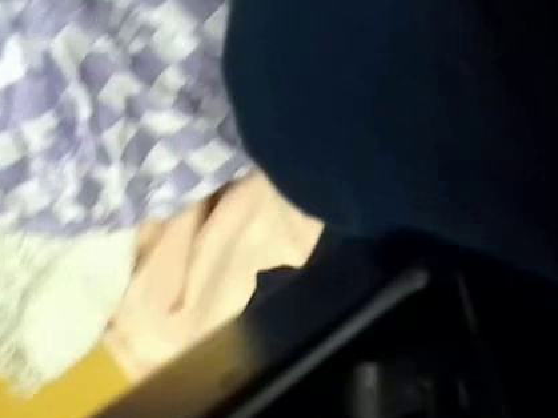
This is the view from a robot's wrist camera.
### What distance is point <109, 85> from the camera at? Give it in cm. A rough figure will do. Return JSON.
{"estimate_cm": 37}

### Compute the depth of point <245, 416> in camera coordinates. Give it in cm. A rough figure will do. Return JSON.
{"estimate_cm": 10}

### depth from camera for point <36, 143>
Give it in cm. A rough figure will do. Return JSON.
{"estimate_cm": 38}

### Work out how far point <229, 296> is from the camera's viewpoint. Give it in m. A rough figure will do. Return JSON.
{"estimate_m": 0.46}

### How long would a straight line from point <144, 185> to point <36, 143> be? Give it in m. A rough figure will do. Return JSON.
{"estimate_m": 0.05}

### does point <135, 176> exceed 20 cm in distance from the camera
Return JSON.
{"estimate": true}

